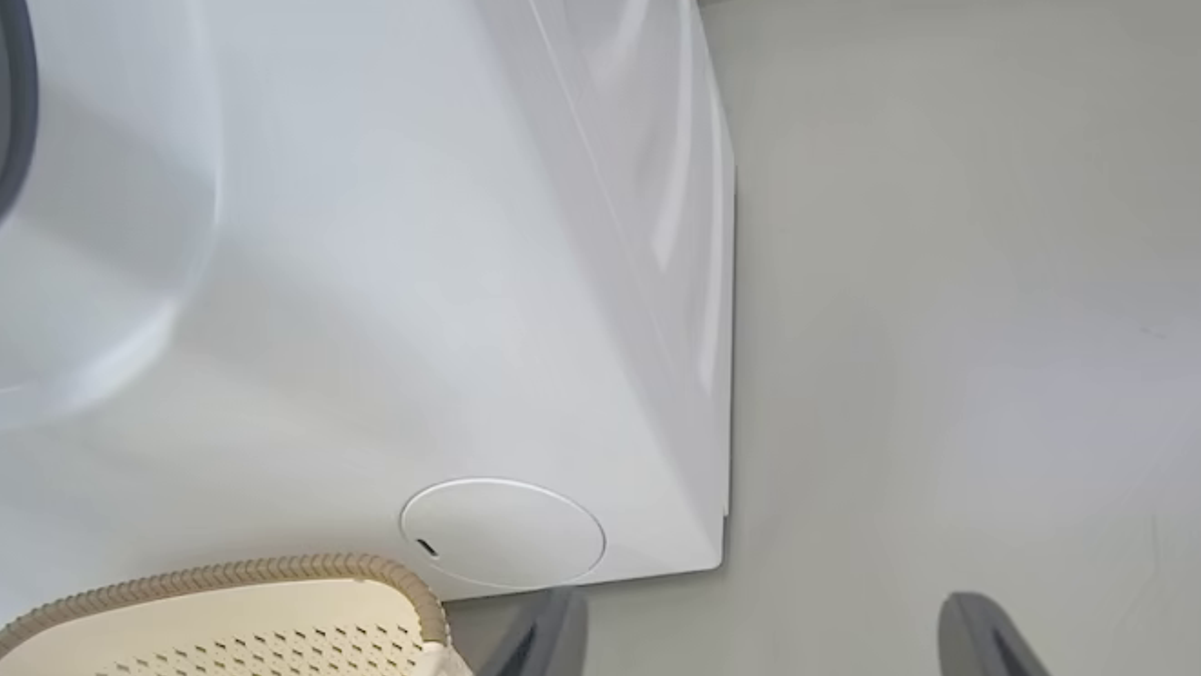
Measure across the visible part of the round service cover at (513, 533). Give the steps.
Actual size ≈ 10.6 cm
Edge pixels: (405, 543), (600, 526)
Apparent size = √((600 - 405)² + (543 - 526)²) = 196 px
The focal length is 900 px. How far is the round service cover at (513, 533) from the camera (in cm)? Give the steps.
Depth = focal length × actual size / apparent size = 900 × 10.6 / 196 = 48.7 cm
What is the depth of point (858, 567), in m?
0.51
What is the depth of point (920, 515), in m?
0.52
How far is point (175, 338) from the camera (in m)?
0.36
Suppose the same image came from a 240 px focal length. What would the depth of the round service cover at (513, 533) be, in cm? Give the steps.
Depth = focal length × actual size / apparent size = 240 × 10.6 / 196 = 13.0 cm
